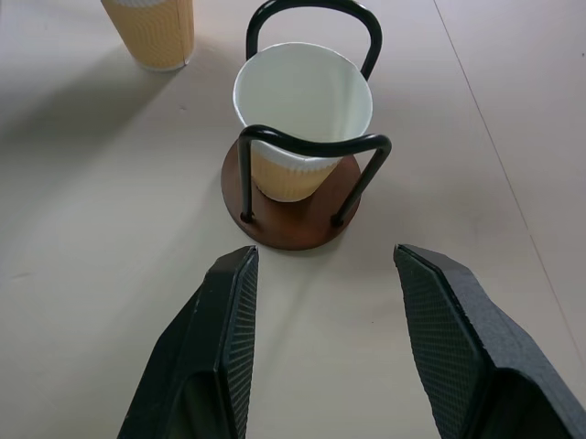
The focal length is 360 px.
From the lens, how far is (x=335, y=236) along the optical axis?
0.259 metres

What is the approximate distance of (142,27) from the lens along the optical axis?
9.86 inches

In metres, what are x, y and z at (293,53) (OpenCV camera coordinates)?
(0.003, -0.095, 0.205)

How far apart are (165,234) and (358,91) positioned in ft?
0.522

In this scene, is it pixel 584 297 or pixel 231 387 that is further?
pixel 584 297

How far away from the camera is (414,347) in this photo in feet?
0.296

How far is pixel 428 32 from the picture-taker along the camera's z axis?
1.116 ft

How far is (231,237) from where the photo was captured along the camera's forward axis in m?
0.259

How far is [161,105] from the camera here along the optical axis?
287mm

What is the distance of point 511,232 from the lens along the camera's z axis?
28.4 centimetres

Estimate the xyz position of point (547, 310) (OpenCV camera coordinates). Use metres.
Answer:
(0.195, 0.068, 0.269)

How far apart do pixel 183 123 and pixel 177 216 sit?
0.257 feet

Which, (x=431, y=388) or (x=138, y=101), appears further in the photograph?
(x=138, y=101)

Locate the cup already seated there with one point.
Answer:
(304, 116)

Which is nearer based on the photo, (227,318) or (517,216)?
(227,318)

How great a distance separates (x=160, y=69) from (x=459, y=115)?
25.7 centimetres

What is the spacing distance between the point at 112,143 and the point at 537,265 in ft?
1.116

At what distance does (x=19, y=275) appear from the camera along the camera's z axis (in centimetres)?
22.8
